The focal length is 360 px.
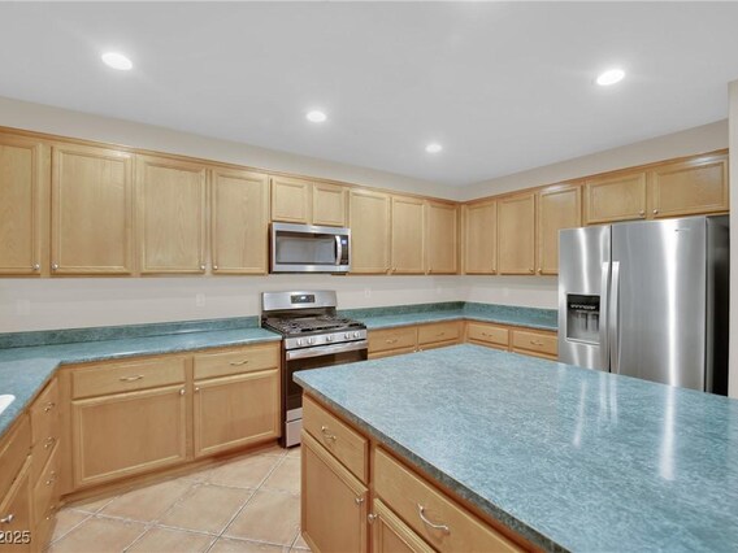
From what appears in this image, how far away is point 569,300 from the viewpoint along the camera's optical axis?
3.11 metres

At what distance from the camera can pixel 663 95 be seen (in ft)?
7.52

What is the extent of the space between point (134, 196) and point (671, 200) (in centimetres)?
413

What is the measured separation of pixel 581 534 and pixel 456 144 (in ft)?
10.1

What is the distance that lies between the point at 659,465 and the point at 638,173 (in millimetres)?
2954

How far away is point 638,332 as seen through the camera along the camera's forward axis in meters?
2.60

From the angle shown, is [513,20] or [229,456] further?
[229,456]

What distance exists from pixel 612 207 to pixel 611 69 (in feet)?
5.10

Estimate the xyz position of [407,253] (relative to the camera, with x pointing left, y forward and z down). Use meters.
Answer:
(-0.44, 4.16, -0.26)

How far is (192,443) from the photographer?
2.60 m

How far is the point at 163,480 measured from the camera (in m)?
2.53

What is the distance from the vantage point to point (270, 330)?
3.18 m

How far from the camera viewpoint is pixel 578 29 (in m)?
1.68

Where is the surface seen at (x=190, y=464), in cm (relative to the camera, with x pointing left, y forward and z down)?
(130, 264, 137)

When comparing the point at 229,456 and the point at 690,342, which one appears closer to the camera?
the point at 690,342

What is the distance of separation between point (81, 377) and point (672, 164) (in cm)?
446

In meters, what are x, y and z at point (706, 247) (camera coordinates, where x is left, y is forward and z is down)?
(-2.18, 2.32, -0.19)

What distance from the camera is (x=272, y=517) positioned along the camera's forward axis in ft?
7.11

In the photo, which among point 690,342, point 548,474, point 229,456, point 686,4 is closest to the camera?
point 548,474

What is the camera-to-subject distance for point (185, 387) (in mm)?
2555

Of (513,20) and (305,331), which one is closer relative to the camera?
(513,20)

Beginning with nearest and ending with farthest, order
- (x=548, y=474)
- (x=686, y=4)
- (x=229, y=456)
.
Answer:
(x=548, y=474), (x=686, y=4), (x=229, y=456)

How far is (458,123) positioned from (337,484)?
255cm
